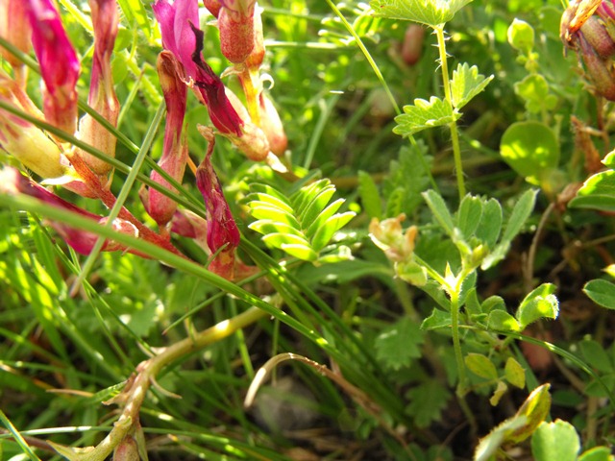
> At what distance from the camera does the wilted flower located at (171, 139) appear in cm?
Approximately 13.9 cm.
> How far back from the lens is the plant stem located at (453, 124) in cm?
Approximately 13.7 cm.
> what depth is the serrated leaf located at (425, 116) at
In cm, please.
Approximately 13.5 cm.
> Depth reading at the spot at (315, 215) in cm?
Approximately 13.9 cm.
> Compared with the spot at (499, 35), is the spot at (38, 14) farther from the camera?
No.
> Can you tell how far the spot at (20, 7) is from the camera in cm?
Approximately 12.0 cm.
